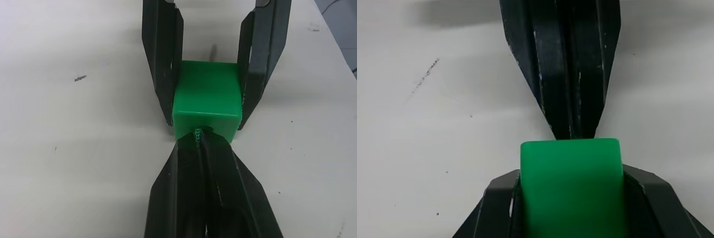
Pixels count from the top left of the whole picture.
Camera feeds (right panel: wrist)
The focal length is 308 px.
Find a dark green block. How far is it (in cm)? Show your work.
Location: (572, 192)
Edge pixels: (523, 195), (623, 189)
Apparent span = sqrt((623 - 523)^2 + (195 - 189)^2) = 100 px
Physical span: about 2.6 cm
Distance from the camera = focal length * physical span / apparent span = 308 * 2.6 / 100 = 8.0 cm
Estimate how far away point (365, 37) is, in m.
0.130
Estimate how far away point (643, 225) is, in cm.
7.0
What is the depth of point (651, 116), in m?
0.113
